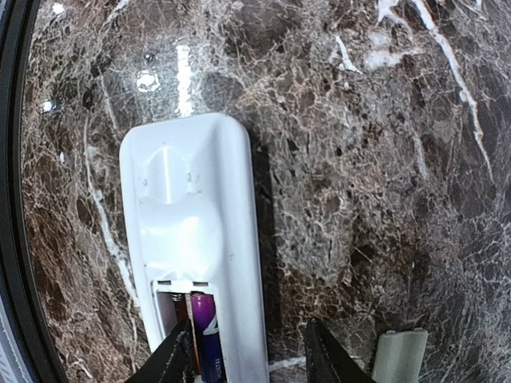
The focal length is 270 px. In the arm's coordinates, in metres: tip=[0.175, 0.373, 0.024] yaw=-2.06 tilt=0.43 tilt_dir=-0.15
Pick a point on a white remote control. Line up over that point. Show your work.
White remote control: pixel (192, 231)
Where the gripper would land: (249, 330)
Error right in the picture ≈ -0.016 m
Error up in the picture ≈ 0.040 m
Picture right, in the arm's axes = (cos(yaw), sin(yaw)) = (cos(-2.06), sin(-2.06)) = (-0.470, -0.883)
Picture up, in the arm's axes = (-sin(yaw), cos(yaw)) = (0.883, -0.470)
Move = error right * picture right + error up * picture up = -0.016 * (-0.470, -0.883) + 0.040 * (0.883, -0.470) = (0.043, -0.005) m
Goal = tip + move = (0.175, 0.373) + (0.043, -0.005) = (0.218, 0.368) m
Length of the move = sqrt(0.043^2 + (-0.005)^2) = 0.043 m
Lined up before moving (within 0.02 m)? 0.043 >= 0.02, so no
